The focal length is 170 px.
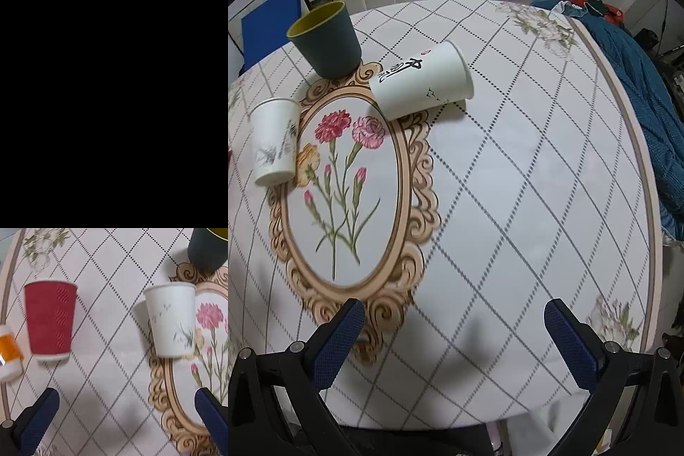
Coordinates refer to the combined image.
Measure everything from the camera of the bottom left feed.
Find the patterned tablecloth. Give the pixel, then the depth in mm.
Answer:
(115, 308), 270 mm

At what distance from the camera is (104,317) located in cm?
27.3

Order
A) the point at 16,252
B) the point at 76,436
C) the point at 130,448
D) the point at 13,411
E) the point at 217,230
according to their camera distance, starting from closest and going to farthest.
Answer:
the point at 217,230 → the point at 130,448 → the point at 76,436 → the point at 13,411 → the point at 16,252

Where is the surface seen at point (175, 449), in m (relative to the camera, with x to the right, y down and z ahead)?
(0.106, 0.194, 0.235)

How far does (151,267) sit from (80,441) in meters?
0.346

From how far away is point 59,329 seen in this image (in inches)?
9.12

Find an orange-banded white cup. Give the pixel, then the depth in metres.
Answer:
(2, 354), 0.246 metres

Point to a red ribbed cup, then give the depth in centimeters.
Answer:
(49,319), 22.1 centimeters

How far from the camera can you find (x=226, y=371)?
0.226m

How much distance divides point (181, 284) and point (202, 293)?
9.3 cm

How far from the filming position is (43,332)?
0.730ft

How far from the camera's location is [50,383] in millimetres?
287

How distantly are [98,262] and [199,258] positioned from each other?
0.589 ft

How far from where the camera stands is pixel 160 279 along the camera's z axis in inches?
10.14

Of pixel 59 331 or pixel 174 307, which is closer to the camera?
pixel 174 307

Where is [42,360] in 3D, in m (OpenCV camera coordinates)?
(-0.138, 0.036, 0.293)

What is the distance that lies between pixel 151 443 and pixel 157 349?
17.2 cm

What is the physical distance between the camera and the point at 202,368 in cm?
23.7

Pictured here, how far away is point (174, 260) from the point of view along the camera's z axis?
10.00 inches
